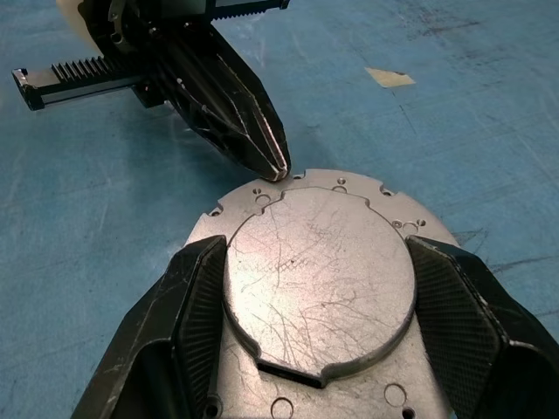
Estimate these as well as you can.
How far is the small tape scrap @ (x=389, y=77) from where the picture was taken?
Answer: About 23.4 centimeters
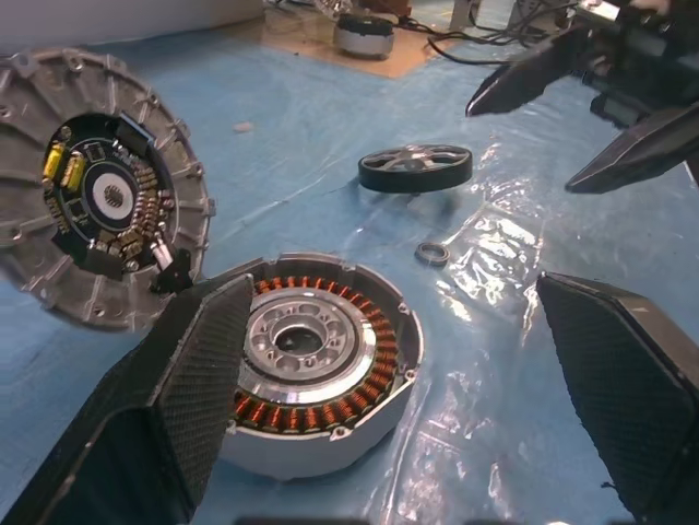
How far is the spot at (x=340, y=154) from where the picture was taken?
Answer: About 38.3 centimeters
